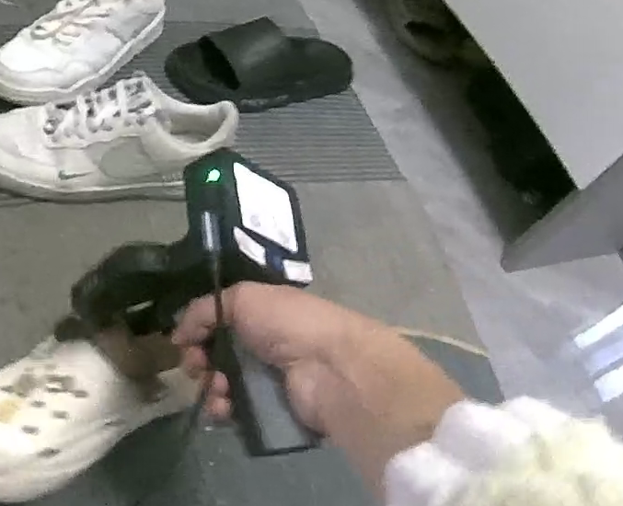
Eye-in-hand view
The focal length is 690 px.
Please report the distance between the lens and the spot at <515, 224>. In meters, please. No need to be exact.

Roughly 1.02m.

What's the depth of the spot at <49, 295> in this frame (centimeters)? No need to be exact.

Roughly 61cm.

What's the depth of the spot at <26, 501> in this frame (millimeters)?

Roughly 502mm.

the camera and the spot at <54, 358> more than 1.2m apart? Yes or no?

No.

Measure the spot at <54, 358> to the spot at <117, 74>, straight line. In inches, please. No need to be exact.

Roughly 17in.

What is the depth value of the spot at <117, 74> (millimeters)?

Roughly 816mm.

